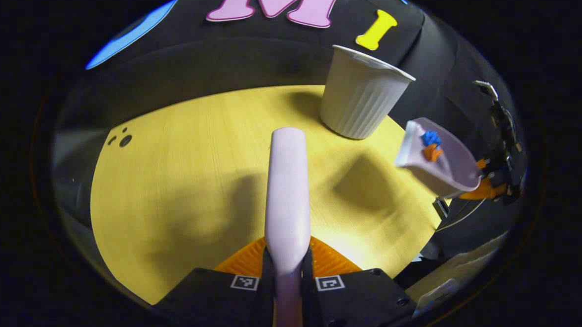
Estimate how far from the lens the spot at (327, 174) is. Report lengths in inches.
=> 13.5
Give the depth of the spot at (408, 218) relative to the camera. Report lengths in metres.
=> 0.305
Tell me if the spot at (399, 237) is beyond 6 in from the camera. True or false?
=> true
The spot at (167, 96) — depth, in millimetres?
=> 339
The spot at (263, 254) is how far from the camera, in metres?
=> 0.101
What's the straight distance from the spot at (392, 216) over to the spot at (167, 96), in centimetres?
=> 74.0
